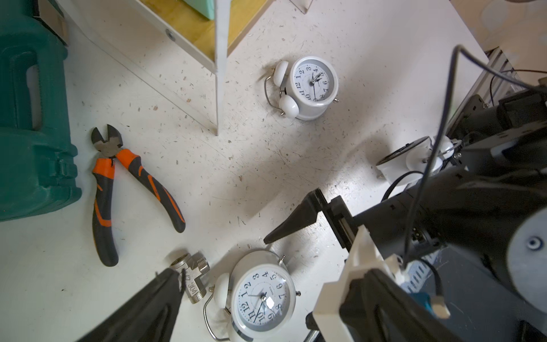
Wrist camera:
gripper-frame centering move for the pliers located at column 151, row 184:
left by 149 mm, down by 33 mm
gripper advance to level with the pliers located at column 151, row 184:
141 mm
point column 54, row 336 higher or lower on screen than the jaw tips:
lower
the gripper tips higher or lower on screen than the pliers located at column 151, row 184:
lower
